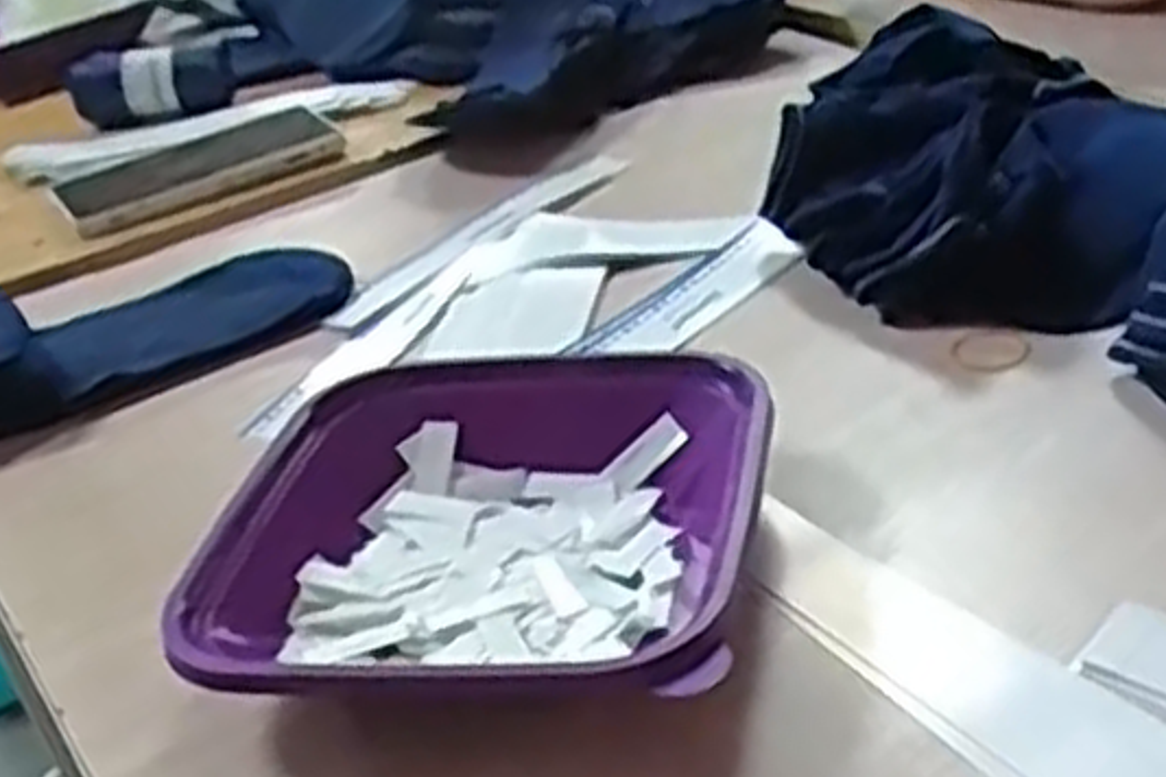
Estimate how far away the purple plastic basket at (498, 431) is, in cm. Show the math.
Edges: (212, 527), (756, 523)
Physical size ≈ 18.7 cm
Apparent size = sqrt((756 - 212)^2 + (527 - 523)^2) = 544 px
Focal length ≈ 1490 px
Depth = focal length * physical size / apparent size = 1490 * 18.7 / 544 = 51.2 cm
